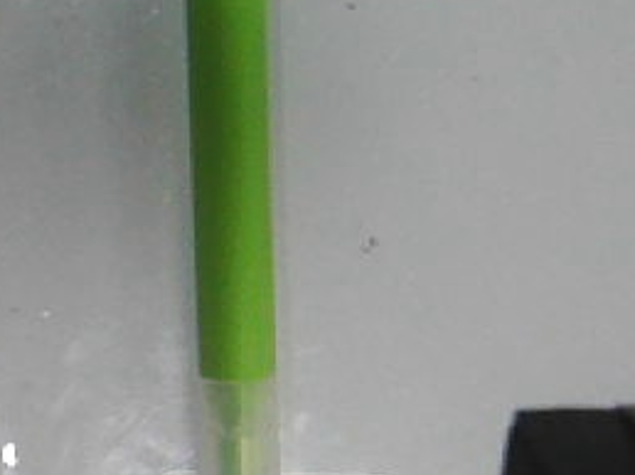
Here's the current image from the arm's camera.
Work out how far the point at [505, 422] is from the camera's viewpoint. I need it in centimeters. Number only.

25.5

From the camera, how far is the point at [540, 163], in centimeters? Number only.

25.3

Find the depth of the point at [491, 365]. I need it in centimeters. Number only.

25.3

